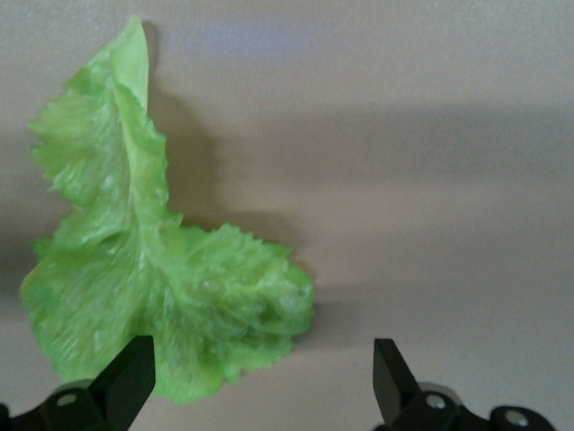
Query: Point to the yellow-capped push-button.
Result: Not in this picture.
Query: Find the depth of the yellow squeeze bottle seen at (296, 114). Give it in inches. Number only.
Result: No yellow squeeze bottle visible.
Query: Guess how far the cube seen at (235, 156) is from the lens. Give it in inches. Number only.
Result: Can't see any cube.
